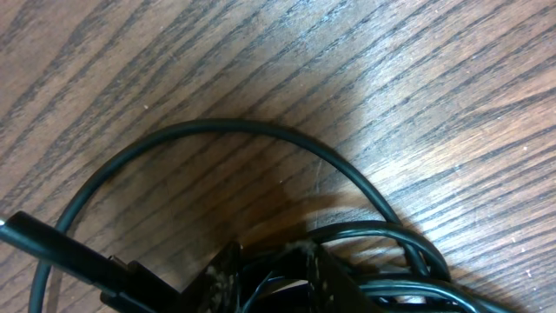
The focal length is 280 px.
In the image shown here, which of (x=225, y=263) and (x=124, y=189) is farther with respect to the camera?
(x=124, y=189)

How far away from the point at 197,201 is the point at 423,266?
0.083 meters

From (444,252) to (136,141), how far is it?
11.5 cm

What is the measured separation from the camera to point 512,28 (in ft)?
0.271

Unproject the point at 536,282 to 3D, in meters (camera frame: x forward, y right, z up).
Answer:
(0.103, 0.094, -0.046)

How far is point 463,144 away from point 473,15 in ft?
0.128

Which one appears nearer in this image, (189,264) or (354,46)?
(354,46)

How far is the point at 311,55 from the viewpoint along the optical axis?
86mm

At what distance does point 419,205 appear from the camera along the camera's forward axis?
97mm

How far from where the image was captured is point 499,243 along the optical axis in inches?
3.92

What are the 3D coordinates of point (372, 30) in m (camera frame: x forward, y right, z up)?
(0.084, 0.028, 0.038)

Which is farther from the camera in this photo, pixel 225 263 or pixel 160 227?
pixel 160 227

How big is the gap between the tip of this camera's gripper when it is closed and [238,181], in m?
0.029

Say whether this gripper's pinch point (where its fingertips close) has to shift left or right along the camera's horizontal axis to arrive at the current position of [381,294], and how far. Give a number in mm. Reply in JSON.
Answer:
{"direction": "right", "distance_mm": 36}

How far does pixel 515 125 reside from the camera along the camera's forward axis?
0.090 metres

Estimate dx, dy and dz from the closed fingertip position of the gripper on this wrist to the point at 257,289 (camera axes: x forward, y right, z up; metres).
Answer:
(0.004, -0.007, -0.013)

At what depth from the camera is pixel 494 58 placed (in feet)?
0.279

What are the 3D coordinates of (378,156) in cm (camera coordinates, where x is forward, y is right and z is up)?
(9.3, 3.3, 0.0)

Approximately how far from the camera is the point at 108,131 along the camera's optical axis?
9.4cm

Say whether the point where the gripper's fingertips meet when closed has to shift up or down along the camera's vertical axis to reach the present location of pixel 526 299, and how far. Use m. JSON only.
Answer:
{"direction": "down", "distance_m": 0.020}

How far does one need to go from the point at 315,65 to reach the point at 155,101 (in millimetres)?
53

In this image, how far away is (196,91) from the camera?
9.0 centimetres

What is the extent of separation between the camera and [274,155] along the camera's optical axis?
0.309ft

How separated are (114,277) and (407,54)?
10.8cm
